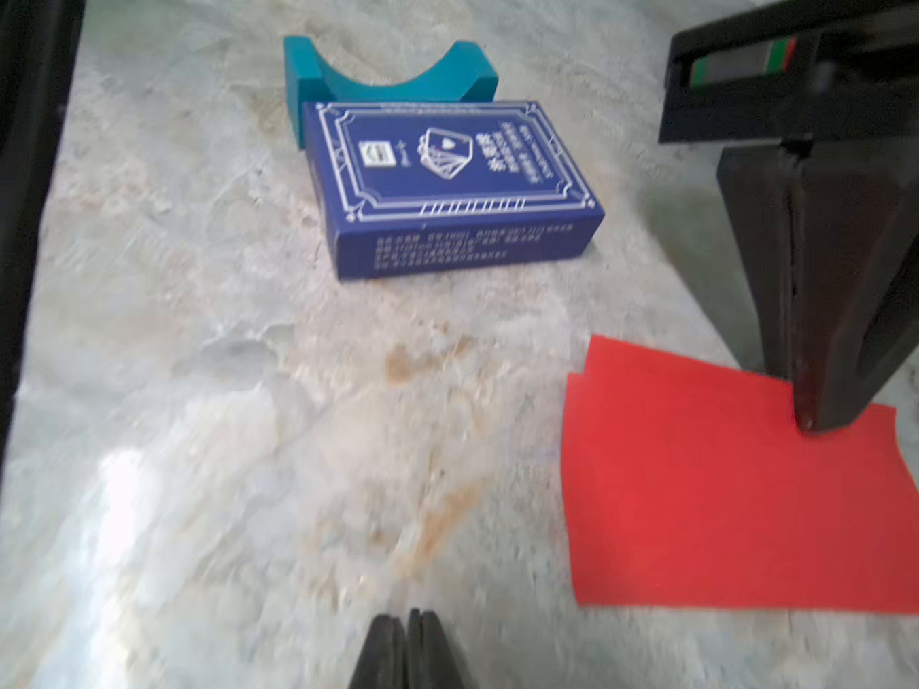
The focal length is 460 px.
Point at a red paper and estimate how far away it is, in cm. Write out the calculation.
Pixel: (722, 511)
Opposite edges: (778, 608), (785, 382)
Size in the image = sqrt((785 - 778)^2 + (608 - 382)^2) = 226 px
Physical size: about 6.4 cm
Depth = focal length * physical size / size in the image = 460 * 6.4 / 226 = 13.0 cm
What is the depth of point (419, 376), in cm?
13.5
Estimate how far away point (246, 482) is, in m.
0.113
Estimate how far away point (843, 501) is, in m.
0.134
